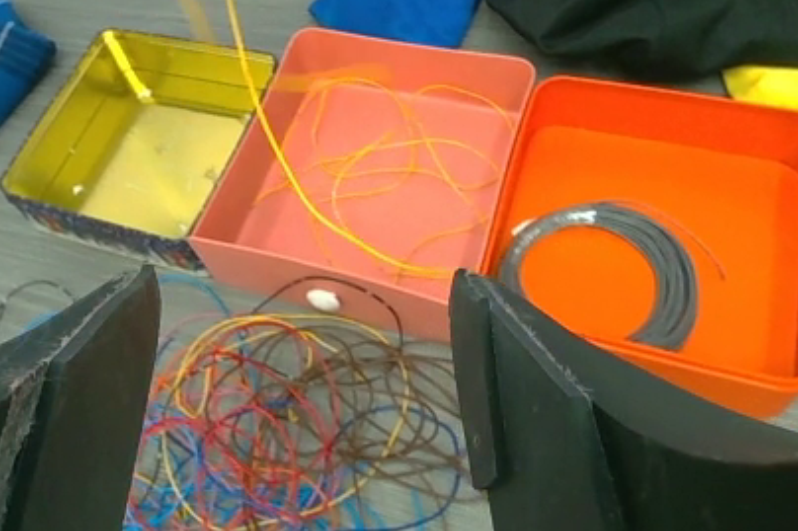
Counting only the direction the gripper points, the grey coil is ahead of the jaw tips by 16 cm.
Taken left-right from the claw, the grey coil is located 21 cm to the right.
